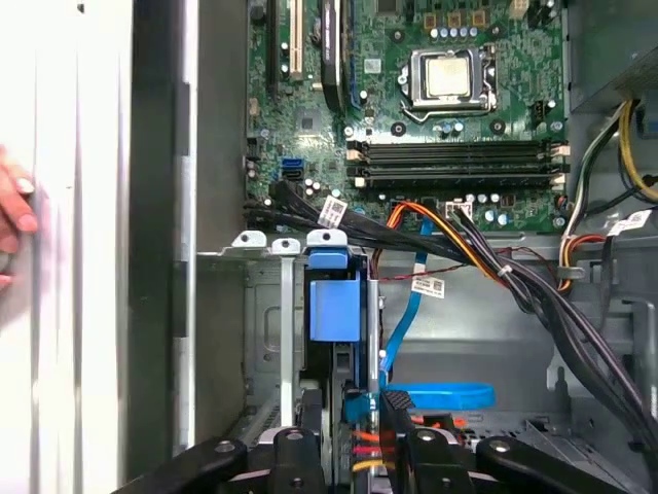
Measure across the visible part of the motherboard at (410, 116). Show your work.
Real span ≈ 24.7 cm
Endpoints: (247, 116), (565, 116)
Apparent span = 565 − 247 = 318 px
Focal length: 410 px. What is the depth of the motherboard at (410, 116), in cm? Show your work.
Distance = focal length × real span ÷ apparent span = 410 × 24.7 ÷ 318 = 31.8 cm
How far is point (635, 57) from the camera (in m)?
0.24
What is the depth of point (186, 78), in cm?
17.5
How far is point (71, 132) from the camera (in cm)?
36.5
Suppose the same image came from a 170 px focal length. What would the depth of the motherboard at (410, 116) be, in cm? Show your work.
Distance = focal length × real span ÷ apparent span = 170 × 24.7 ÷ 318 = 13.2 cm
